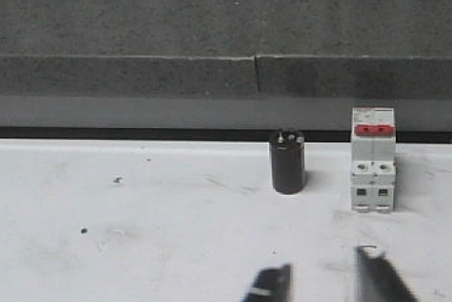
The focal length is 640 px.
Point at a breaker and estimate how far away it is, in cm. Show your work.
Position in the image: (372, 124)
Opposite edges: (372, 107), (372, 209)
Size in pixels = 209 − 107 = 102 px
Real size ≈ 8.4 cm
Distance from the camera = focal length × real size ÷ size in pixels = 640 × 8.4 ÷ 102 = 52.7 cm
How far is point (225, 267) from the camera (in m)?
0.492
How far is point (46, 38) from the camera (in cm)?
59.8
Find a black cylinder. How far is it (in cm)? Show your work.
Position in the image: (285, 141)
Opposite edges: (286, 130), (286, 194)
Size in pixels = 194 − 130 = 64 px
Real size ≈ 5.7 cm
Distance from the camera = focal length × real size ÷ size in pixels = 640 × 5.7 ÷ 64 = 57.0 cm
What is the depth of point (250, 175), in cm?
57.6
